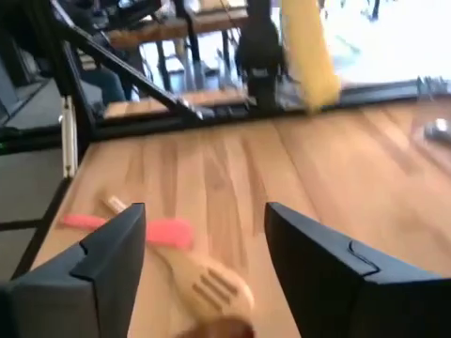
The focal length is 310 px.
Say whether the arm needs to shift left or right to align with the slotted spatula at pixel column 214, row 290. Right.
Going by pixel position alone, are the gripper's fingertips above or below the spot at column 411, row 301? Above.
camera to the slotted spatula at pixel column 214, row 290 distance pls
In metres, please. 0.320 m.
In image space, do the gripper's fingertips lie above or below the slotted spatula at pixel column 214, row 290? Above.
